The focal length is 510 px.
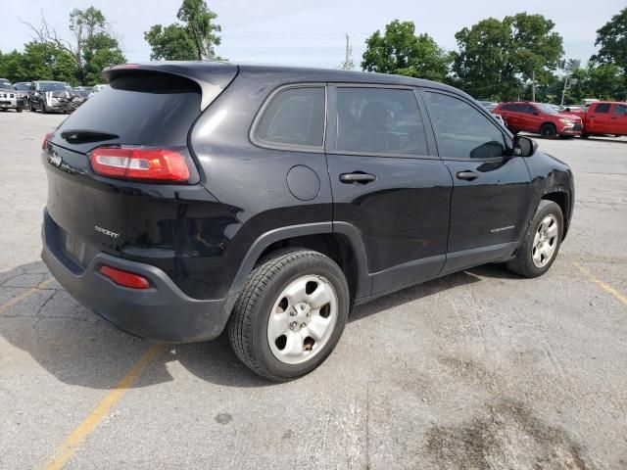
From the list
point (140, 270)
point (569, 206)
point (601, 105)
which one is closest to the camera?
point (140, 270)

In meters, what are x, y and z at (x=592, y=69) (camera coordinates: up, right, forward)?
(20.42, 34.27, 62.22)

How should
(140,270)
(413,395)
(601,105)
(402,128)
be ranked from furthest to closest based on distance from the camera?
1. (601,105)
2. (402,128)
3. (413,395)
4. (140,270)

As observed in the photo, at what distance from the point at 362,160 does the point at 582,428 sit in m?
1.81

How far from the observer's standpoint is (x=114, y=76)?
2.96 meters

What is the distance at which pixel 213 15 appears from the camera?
240 ft

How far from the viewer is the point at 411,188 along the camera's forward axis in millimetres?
3178

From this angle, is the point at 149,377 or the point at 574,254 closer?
the point at 149,377

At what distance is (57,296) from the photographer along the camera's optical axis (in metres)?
3.84

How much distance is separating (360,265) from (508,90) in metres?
76.2

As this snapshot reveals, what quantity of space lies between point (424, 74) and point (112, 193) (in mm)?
64963

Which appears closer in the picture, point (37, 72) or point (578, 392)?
point (578, 392)

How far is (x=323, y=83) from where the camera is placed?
2.91m

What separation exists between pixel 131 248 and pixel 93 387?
923 millimetres

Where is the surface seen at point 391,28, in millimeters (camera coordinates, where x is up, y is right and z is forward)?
(24884, 9398, 61062)

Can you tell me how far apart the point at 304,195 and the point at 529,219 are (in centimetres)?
256

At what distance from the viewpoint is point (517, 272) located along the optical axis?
4656 millimetres

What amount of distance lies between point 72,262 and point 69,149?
61cm

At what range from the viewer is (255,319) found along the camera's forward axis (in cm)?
256

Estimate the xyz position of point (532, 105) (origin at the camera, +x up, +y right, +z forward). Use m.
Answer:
(5.83, 9.84, 22.73)

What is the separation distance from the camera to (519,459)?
7.55 feet

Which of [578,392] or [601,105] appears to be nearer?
[578,392]

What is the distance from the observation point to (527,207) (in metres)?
4.25
